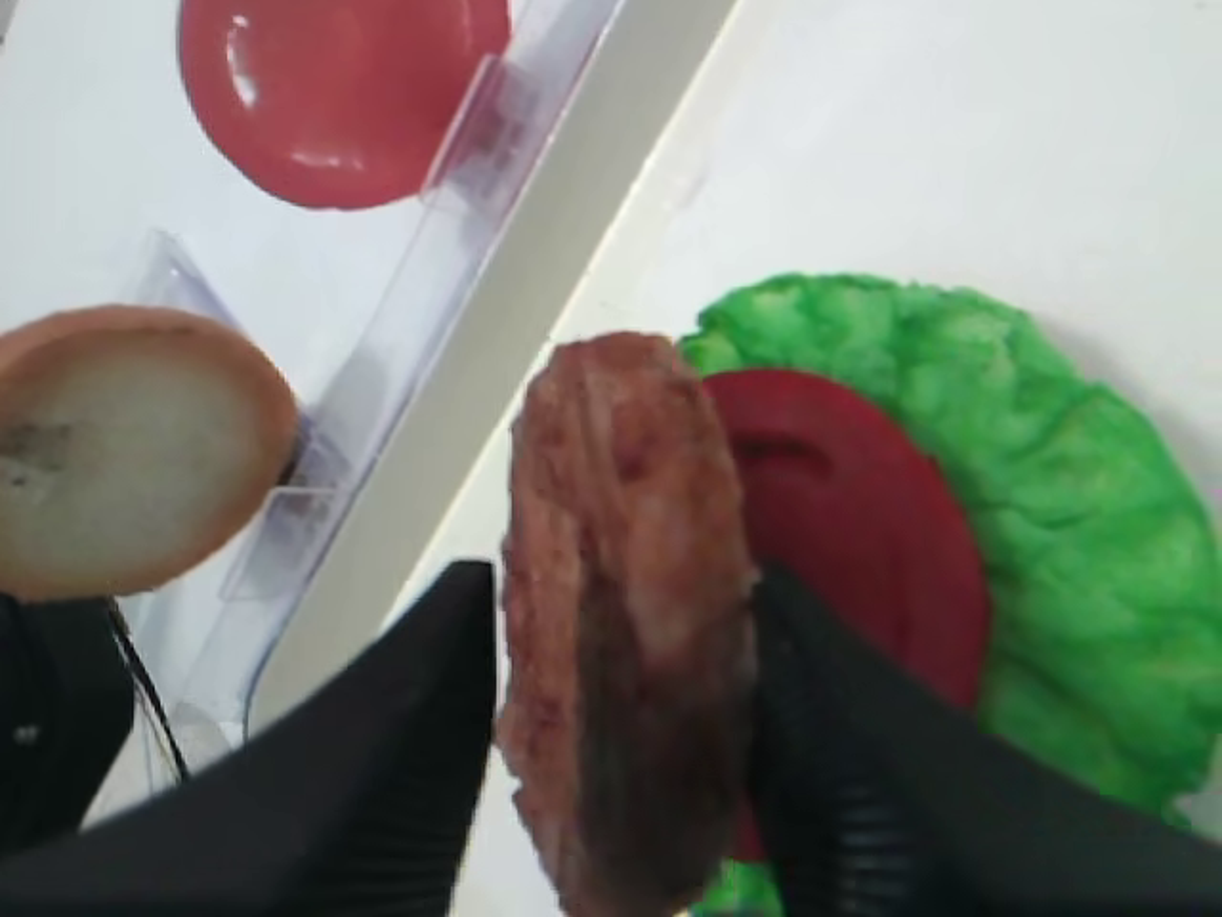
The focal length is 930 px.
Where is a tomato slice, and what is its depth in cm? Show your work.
Position in the image: (329, 100)
Edge pixels: (191, 104), (459, 104)
Span in the image = 459 − 191 = 268 px
Physical span ≈ 6.1 cm
Distance from the camera = focal length × physical span / span in the image = 930 × 6.1 / 268 = 21.2 cm
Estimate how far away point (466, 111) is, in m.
0.23
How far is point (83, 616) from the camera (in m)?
0.39
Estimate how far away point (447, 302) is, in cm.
26.9
